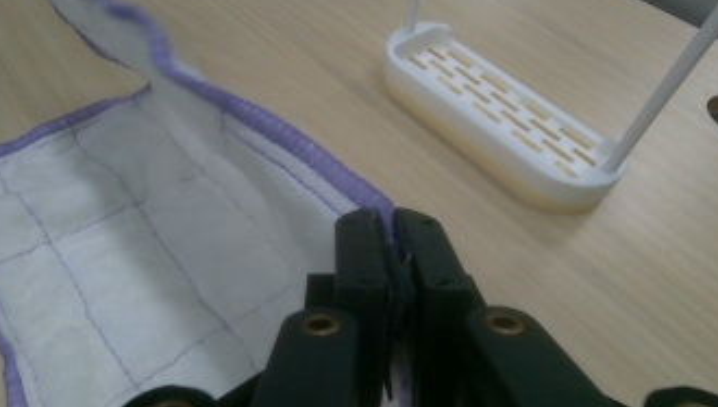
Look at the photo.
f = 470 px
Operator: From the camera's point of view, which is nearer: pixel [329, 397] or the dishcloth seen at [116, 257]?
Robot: pixel [329, 397]
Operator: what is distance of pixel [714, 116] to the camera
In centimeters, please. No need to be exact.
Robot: approximately 35 cm
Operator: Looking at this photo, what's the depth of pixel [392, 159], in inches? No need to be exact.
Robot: approximately 11 in
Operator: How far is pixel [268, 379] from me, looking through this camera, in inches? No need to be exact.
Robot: approximately 2 in
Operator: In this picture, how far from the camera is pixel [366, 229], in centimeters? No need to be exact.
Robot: approximately 10 cm
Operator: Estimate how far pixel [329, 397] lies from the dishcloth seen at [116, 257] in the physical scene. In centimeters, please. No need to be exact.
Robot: approximately 21 cm
